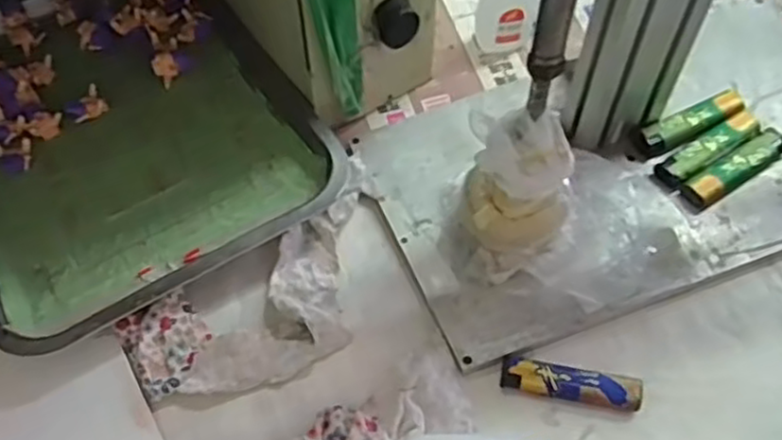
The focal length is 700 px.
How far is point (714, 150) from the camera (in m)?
0.470
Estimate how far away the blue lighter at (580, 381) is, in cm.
41.6
